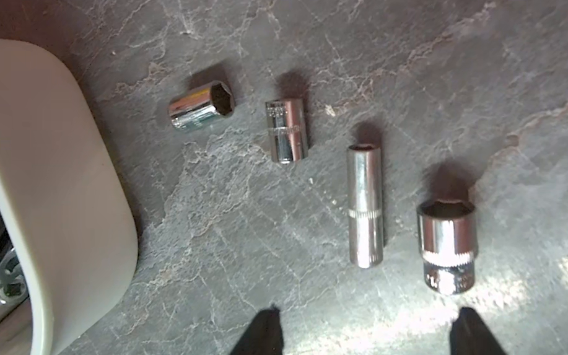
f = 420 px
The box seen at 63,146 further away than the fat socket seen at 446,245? Yes.
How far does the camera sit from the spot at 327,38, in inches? The camera is 7.1 in from the spot at 327,38.
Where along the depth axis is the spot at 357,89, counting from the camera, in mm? 180 mm from the camera.
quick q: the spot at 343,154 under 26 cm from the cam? Yes.
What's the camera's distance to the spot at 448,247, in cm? It's about 15.8 cm away.
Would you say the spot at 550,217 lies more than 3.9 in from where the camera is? Yes.
